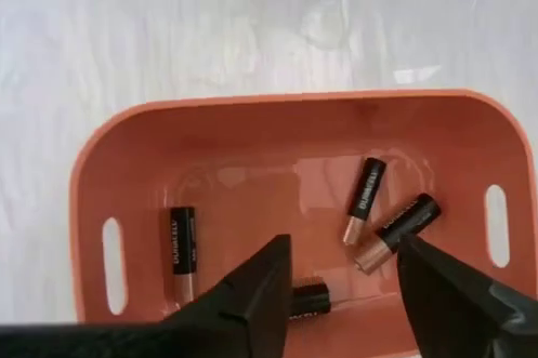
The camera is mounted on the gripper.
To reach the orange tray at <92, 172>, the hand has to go left.
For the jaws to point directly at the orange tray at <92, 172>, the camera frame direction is up.
